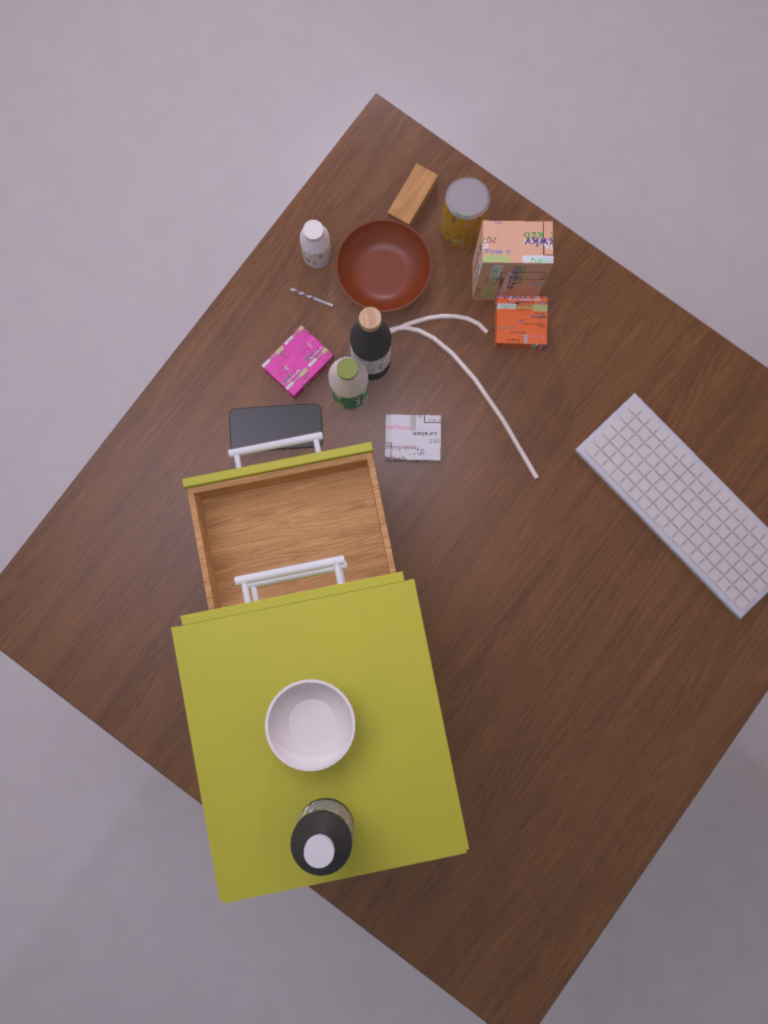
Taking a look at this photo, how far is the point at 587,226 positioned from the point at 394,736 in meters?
1.543

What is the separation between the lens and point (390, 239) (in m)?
1.667

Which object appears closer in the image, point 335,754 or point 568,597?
point 335,754

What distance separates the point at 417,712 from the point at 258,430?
1.979 feet

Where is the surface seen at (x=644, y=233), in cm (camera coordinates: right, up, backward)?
(58.6, 62.7, -237.1)

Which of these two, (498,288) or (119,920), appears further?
(119,920)

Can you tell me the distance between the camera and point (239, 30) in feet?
7.946

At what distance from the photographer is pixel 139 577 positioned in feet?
5.292

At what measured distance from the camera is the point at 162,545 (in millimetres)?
1619

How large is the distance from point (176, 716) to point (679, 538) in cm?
81.0

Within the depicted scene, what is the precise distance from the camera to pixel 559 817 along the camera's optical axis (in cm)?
157.5

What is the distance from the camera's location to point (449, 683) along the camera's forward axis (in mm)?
1597

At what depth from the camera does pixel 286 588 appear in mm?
1506

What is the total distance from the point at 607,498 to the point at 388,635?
56.3 cm

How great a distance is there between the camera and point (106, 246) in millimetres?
2361

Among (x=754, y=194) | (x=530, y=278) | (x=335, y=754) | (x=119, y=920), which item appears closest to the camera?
(x=335, y=754)

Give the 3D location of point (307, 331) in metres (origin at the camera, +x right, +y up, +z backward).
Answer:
(-0.118, 0.279, -1.629)

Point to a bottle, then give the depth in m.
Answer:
(371, 343), 1.483 m
